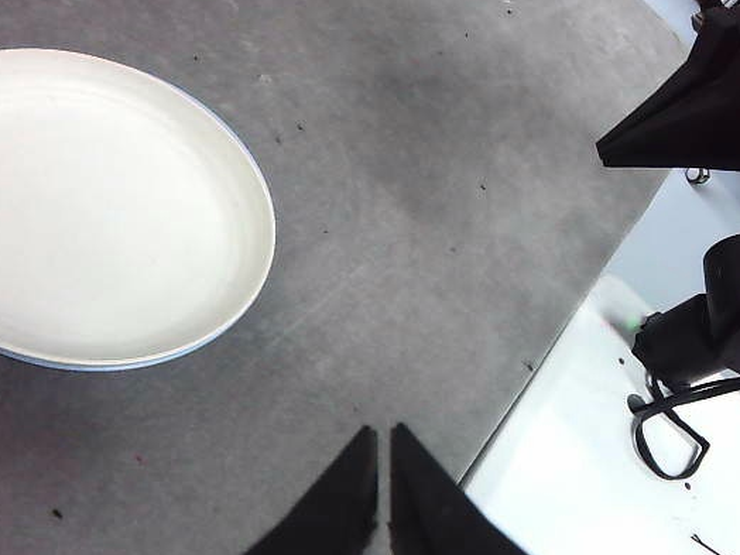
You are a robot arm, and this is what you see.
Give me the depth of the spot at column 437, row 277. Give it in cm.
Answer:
47.6 cm
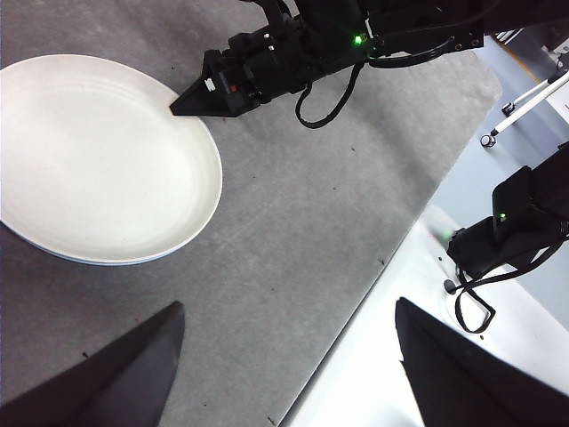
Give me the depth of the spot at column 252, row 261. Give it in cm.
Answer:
40.0 cm
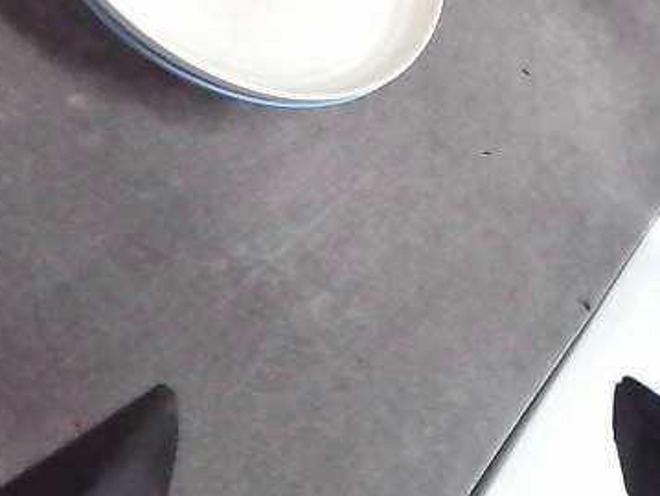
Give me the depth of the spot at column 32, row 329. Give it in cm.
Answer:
34.6 cm
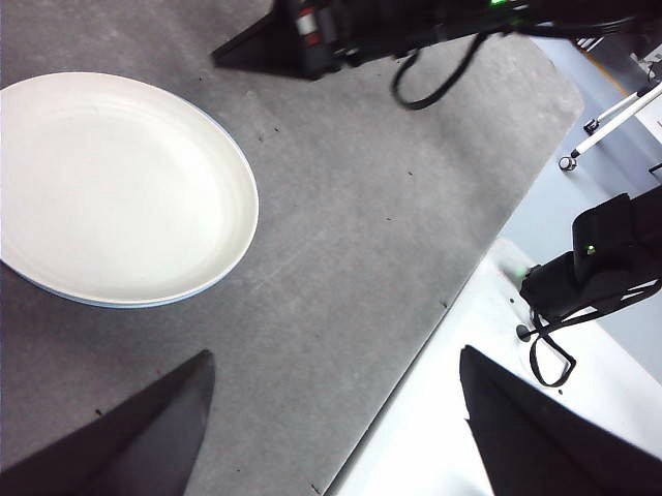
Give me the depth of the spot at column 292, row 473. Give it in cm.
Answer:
33.9 cm
